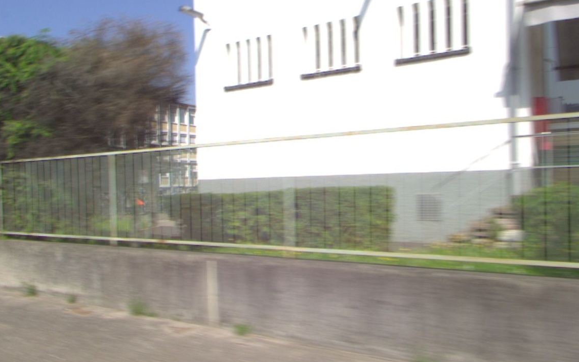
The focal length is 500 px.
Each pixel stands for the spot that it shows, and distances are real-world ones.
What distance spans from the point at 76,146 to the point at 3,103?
55.8 inches

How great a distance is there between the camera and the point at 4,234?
7.26 m

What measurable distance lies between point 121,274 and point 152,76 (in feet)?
7.42

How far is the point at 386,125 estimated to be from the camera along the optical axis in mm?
9250

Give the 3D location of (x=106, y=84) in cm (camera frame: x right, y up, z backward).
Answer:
(-222, 111, -614)

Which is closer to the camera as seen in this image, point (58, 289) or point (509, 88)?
point (58, 289)

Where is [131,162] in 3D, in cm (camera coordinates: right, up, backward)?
(-213, 24, -679)

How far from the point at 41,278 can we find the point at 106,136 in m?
1.99

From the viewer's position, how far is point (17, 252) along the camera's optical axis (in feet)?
22.6

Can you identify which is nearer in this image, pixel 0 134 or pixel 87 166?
pixel 87 166

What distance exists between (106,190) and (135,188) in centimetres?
67

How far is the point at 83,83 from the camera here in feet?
20.4

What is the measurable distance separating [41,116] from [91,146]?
2.88ft

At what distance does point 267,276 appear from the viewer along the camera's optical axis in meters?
4.56

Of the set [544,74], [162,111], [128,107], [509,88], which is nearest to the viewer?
[128,107]

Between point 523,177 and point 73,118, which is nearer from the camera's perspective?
point 73,118

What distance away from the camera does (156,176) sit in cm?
560

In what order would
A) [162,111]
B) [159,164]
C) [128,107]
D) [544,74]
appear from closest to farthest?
[128,107]
[162,111]
[159,164]
[544,74]

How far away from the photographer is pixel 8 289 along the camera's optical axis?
699 cm

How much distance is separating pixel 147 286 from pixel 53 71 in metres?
3.09

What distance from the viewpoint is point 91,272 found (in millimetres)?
5973

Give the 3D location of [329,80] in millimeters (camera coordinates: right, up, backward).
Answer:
(773, 1891, -9881)

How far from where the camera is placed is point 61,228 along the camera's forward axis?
22.2ft
